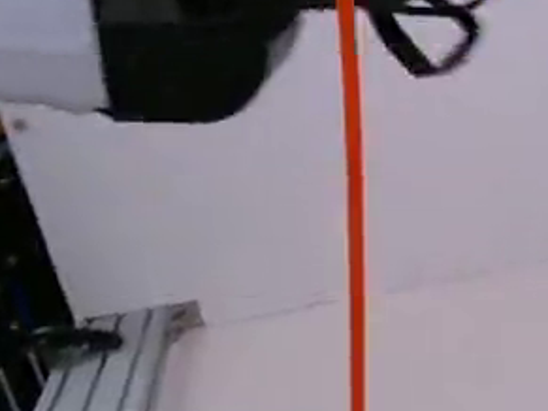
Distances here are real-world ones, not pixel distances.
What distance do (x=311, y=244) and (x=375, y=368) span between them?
0.188 m

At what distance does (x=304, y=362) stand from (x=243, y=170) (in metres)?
0.235

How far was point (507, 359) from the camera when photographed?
766 millimetres

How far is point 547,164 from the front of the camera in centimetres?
87.9

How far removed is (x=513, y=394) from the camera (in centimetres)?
71.4

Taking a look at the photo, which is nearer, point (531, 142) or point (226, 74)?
point (226, 74)

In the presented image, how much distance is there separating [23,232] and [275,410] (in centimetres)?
127.2

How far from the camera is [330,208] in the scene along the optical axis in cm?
90.2

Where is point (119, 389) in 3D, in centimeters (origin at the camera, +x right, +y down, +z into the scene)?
(-16.5, 19.8, 80.7)

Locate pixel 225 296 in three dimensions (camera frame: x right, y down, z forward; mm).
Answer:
(-61, 117, 949)

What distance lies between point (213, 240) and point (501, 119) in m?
0.376

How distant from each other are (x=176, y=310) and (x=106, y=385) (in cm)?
15.5

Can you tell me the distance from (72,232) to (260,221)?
22.6cm

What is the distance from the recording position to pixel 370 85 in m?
0.843

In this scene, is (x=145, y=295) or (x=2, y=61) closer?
(x=2, y=61)

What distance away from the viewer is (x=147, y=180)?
2.922 feet

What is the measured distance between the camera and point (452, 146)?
87.1 cm

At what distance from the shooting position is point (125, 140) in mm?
871

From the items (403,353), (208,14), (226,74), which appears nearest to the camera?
(208,14)

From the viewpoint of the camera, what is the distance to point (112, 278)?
94.1cm

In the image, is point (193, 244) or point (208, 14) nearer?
point (208, 14)

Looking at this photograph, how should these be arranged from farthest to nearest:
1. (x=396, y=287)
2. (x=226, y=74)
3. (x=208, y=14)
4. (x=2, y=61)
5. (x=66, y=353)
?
(x=396, y=287) > (x=66, y=353) > (x=2, y=61) > (x=226, y=74) > (x=208, y=14)

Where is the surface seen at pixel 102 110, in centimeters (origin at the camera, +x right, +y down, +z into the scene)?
(-6.5, -3.6, 29.5)
